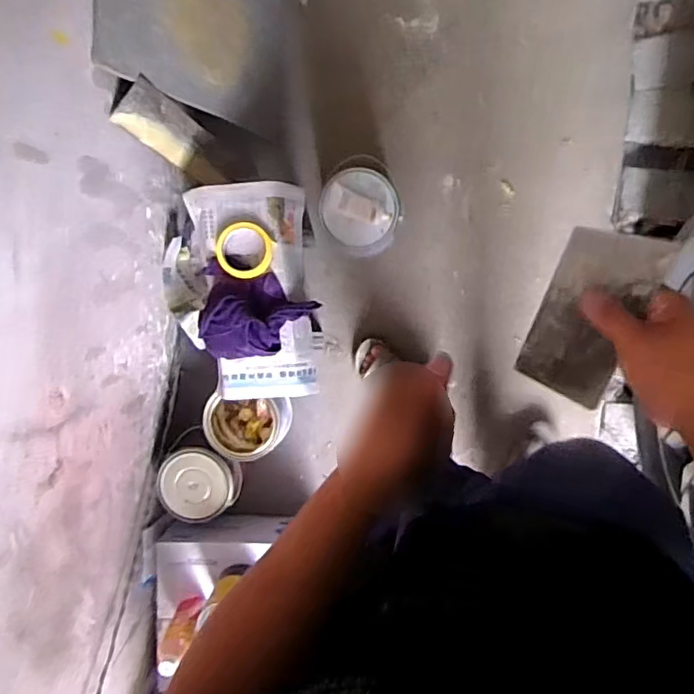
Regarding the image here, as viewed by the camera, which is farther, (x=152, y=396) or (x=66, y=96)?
(x=152, y=396)

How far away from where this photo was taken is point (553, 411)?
51.18 inches

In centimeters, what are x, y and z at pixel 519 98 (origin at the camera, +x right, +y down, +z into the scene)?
(36.4, -52.4, 124.2)

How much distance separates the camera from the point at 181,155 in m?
1.09

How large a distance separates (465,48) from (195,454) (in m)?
1.01

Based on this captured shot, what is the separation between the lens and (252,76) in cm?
118.0

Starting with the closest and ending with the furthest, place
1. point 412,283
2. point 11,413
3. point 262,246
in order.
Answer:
point 11,413, point 262,246, point 412,283

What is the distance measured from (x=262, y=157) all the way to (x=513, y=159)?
1.750 ft

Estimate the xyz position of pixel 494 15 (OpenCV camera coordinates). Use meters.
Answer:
(0.304, -0.684, 1.214)

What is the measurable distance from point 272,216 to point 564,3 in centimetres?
77.0

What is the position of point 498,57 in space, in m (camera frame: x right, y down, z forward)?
(0.317, -0.603, 1.227)

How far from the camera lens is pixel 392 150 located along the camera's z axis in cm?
127.6

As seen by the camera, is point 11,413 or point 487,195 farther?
point 487,195

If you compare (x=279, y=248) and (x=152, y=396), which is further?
(x=152, y=396)

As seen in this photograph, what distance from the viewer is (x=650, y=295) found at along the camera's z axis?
418 millimetres

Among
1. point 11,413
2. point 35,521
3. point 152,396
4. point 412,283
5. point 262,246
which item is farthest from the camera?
point 412,283

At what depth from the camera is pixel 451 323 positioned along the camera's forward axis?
4.244 ft

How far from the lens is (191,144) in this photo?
1095mm

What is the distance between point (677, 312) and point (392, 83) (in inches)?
39.68

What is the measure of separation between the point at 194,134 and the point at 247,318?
1.200 ft

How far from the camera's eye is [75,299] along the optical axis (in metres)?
0.88

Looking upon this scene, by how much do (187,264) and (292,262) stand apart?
31.9 centimetres

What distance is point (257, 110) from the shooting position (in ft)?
3.90
